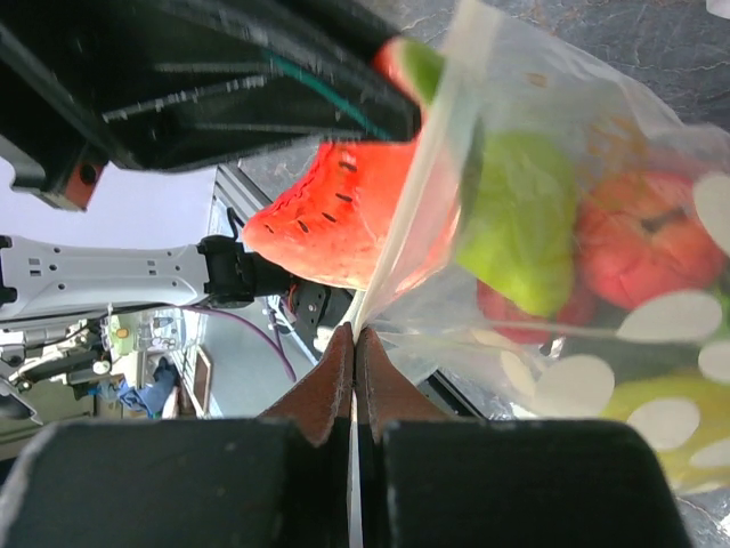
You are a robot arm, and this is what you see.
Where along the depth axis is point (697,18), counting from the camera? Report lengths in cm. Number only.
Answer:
25.6
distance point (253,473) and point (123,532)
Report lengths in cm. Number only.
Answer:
0.9
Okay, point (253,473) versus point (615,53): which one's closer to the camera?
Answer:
point (253,473)
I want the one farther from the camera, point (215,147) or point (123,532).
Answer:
point (215,147)
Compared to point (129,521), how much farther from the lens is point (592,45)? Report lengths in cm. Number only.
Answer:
27.1
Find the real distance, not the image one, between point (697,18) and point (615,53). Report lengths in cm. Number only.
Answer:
4.4
